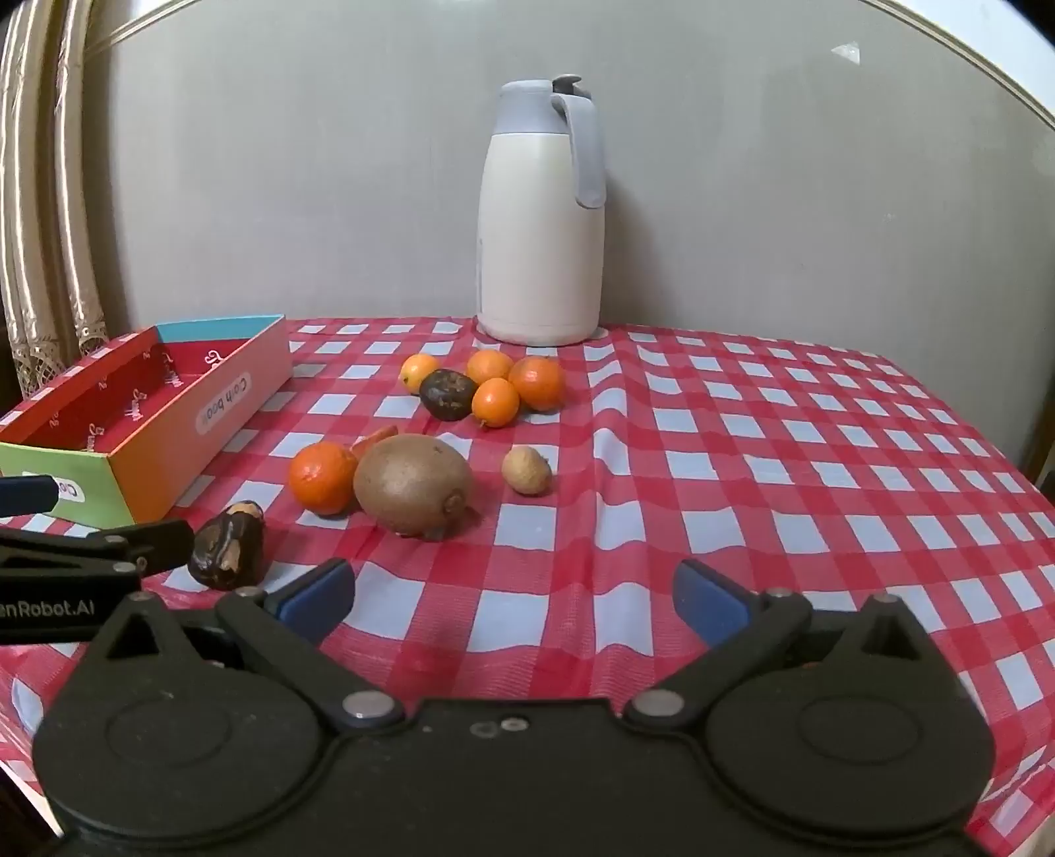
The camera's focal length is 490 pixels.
A laser rangefinder at the camera fires one pulse that strikes both the cream thermos jug and the brown kiwi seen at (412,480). Does the reflection off the cream thermos jug come back later?
yes

If a label said the dark brown fruit seen at (448,391) is shorter than the cream thermos jug, would the label be inaccurate?
no

If a robot planned a grasp for the cream thermos jug assuming it was the size of the brown kiwi, would it overestimate or underestimate the object's width?
underestimate

